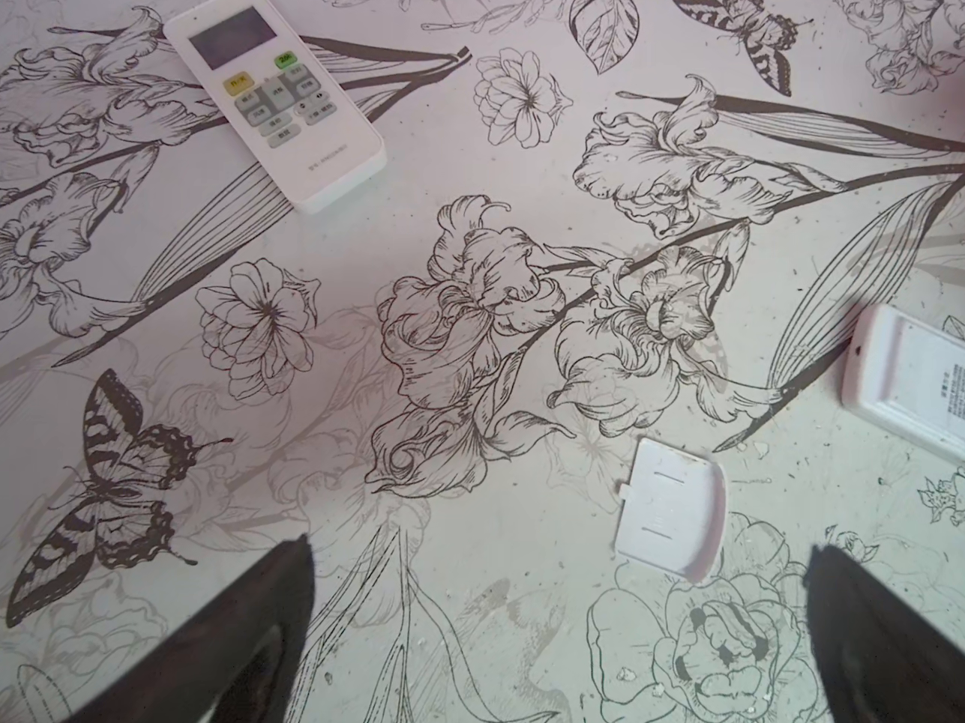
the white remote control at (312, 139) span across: 2.1 in.
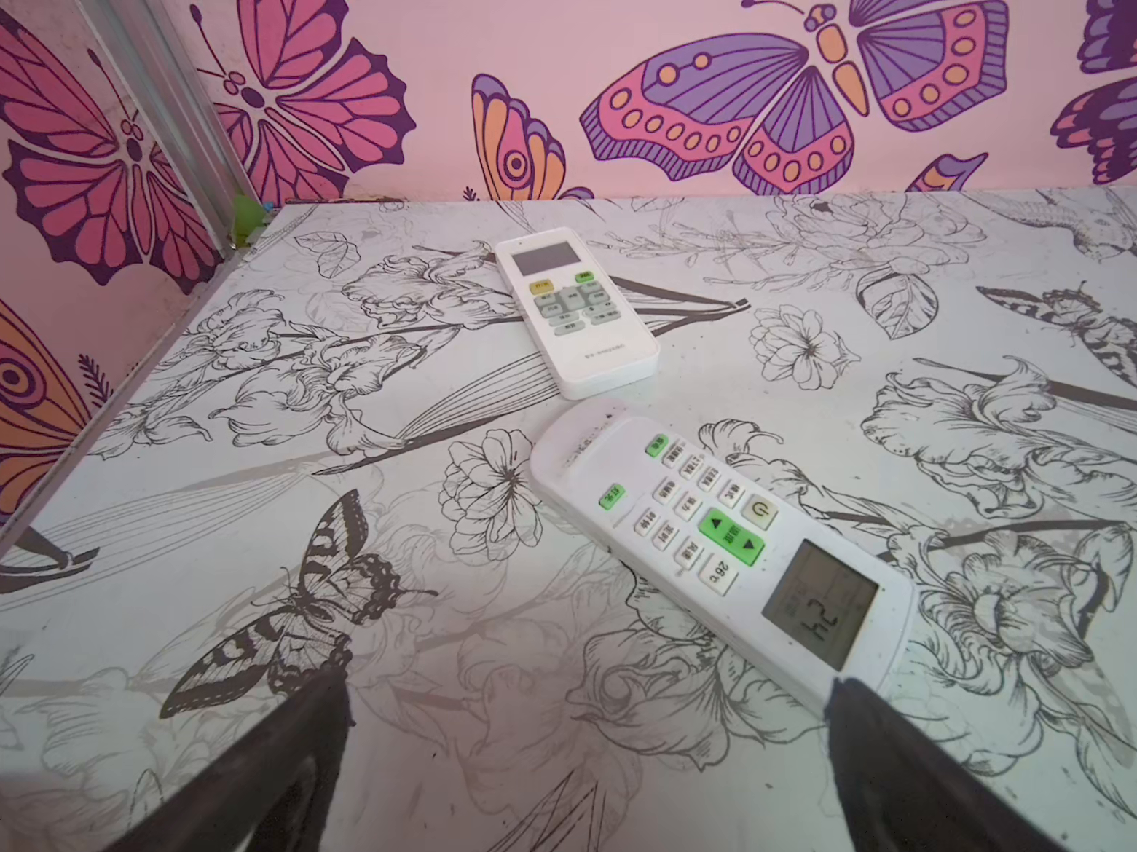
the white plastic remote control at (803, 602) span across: 2.1 in.
